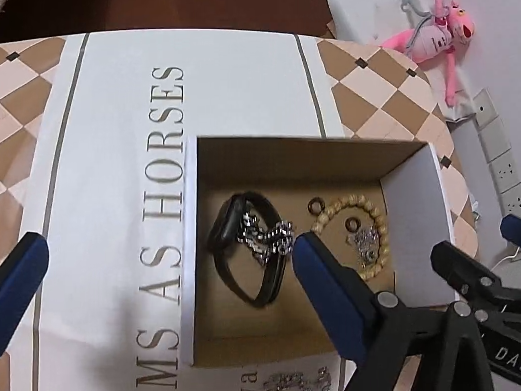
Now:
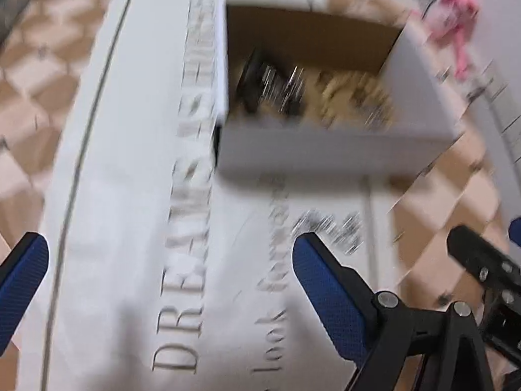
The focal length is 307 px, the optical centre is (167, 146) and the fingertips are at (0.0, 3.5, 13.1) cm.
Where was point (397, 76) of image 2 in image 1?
[403, 187]
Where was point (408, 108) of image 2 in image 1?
[410, 224]
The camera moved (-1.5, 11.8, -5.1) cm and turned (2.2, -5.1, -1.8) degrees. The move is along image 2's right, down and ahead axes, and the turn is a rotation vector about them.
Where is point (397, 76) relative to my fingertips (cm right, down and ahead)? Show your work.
Match in image 1: (403, 187)
Lens distortion: too large to triangulate
Depth by eye ≈ 22.0 cm
Right of the camera ≈ 21.2 cm
Down from the camera ≈ -6.4 cm
Offset = (right, down, depth) − fingertips = (21.2, -6.4, 22.0) − (0.0, 3.5, 13.1) = (21.2, -9.9, 8.9) cm
Between the fingers? no
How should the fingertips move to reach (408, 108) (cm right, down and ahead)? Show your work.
Match in image 1: (410, 224)
Lens distortion: too large to triangulate
Depth by eye ≈ 20.7 cm
Right of the camera ≈ 21.1 cm
Down from the camera ≈ -3.3 cm
Offset = (right, down, depth) − fingertips = (21.1, -3.3, 20.7) − (0.0, 3.5, 13.1) = (21.1, -6.8, 7.6) cm
Between the fingers? no
